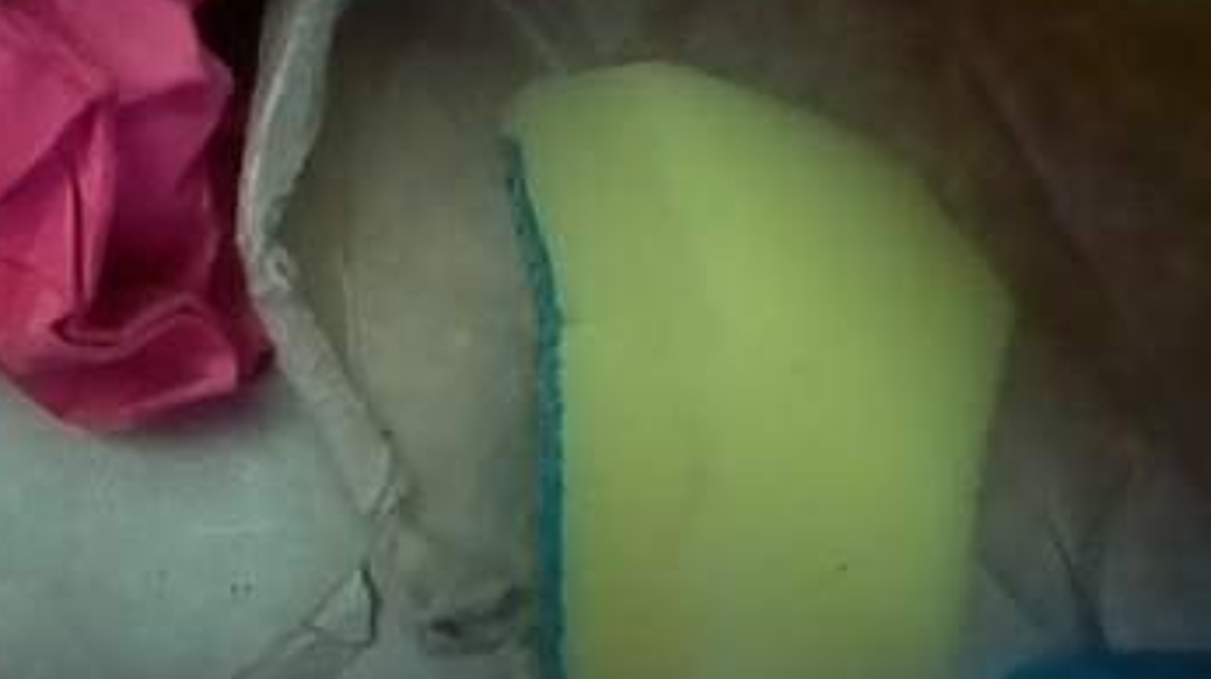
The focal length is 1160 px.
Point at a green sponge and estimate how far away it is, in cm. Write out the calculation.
Position in the image: (771, 320)
Edge pixels: (545, 433), (992, 402)
Apparent span = √((992 − 545)² + (433 − 402)²) = 448 px
Physical span ≈ 4.0 cm
Distance = focal length × physical span / apparent span = 1160 × 4.0 / 448 = 10.4 cm
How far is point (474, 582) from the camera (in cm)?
11.1
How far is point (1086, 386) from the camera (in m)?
0.117
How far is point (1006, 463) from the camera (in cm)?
12.1
